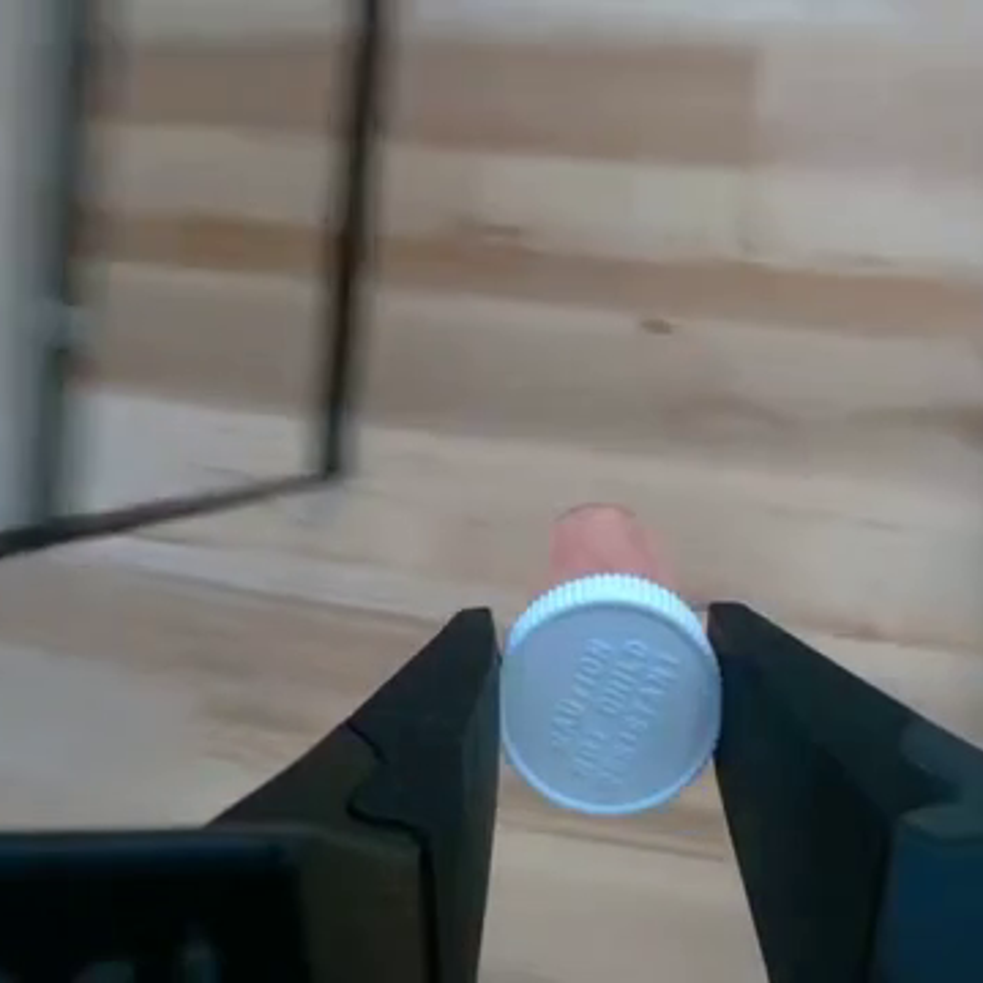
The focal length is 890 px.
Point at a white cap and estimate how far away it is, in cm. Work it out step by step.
Position in the image: (610, 692)
Edge pixels: (610, 574), (610, 812)
Apparent size = 812 - 574 = 238 px
True size ~ 2.7 cm
Distance = focal length * true size / apparent size = 890 * 2.7 / 238 = 10.1 cm
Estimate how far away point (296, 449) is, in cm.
29.1
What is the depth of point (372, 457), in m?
0.288
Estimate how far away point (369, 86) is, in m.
0.279
